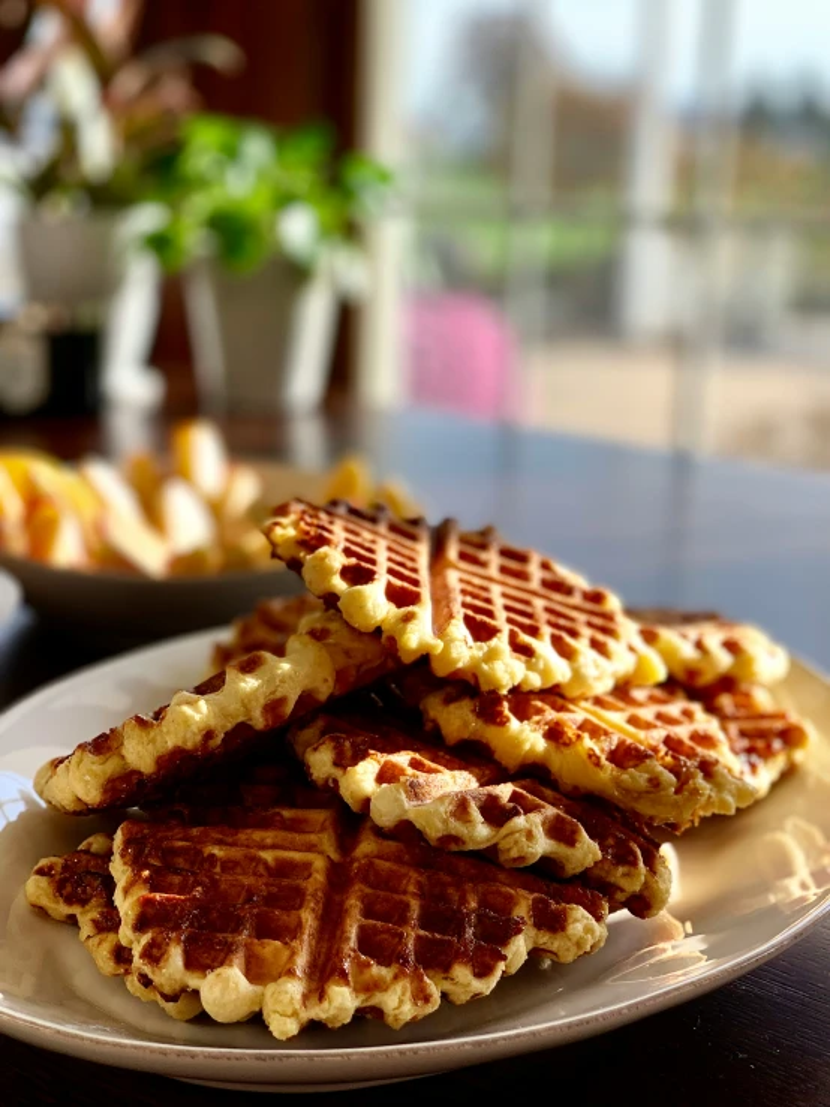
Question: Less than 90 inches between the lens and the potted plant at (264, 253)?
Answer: Yes

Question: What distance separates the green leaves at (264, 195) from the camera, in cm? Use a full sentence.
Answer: From the viewpoint of this photo, the green leaves at (264, 195) is 129.0 centimetres away.

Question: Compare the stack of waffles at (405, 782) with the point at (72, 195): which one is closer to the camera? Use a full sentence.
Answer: Out of the stack of waffles at (405, 782) and the point at (72, 195), closest to the camera is the stack of waffles at (405, 782).

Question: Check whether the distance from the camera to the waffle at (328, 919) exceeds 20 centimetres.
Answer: Yes

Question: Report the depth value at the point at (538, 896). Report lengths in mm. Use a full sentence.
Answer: Seen from the camera, the point at (538, 896) lies at a depth of 531 millimetres.

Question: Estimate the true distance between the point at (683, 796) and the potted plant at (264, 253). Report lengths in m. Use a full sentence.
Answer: The estimated distance from the potted plant at (264, 253) to the point at (683, 796) is 0.806 metres.

